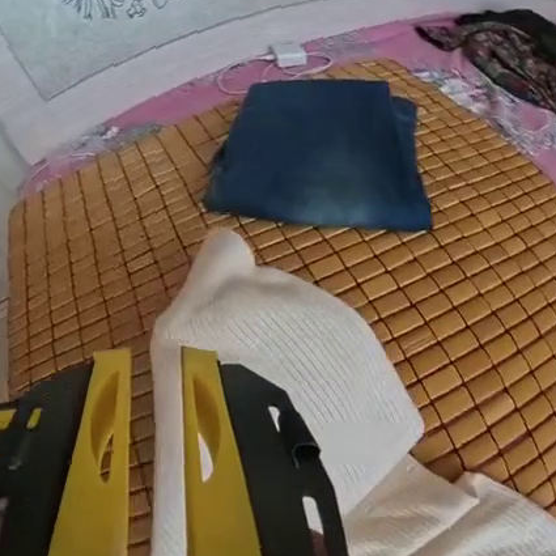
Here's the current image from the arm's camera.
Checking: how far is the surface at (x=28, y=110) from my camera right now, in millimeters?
566 millimeters

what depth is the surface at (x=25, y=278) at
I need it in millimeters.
434 millimeters

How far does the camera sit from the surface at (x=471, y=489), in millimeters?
256 millimeters

